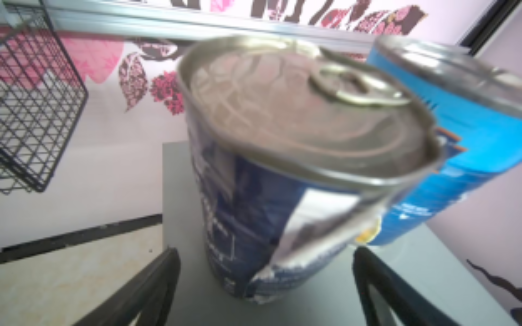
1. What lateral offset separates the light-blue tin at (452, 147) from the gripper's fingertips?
Right: 0.078 metres
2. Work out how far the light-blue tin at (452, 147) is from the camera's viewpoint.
Roughly 0.075 metres
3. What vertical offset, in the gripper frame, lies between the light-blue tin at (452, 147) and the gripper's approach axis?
Up: 0.057 metres
